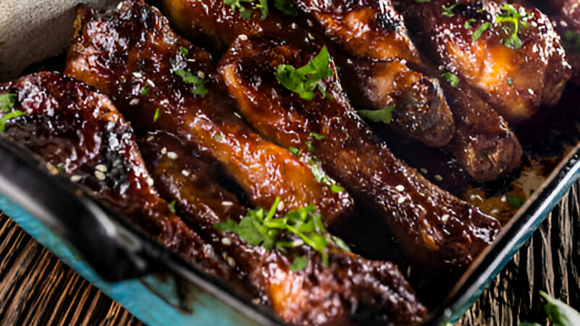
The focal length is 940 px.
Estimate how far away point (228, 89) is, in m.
0.38
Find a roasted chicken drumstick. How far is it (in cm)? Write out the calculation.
Position in the image: (350, 148)
Edge pixels: (233, 44), (473, 259)
Span in pixels = √((473 - 233)² + (259 - 44)²) = 322 px
True span ≈ 13.0 cm
Distance from the camera = focal length · true span / span in pixels = 940 · 13.0 / 322 = 38.0 cm
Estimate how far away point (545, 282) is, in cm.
40.4
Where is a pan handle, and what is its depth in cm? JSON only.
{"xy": [39, 196], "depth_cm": 28.8}
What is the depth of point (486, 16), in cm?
43.1
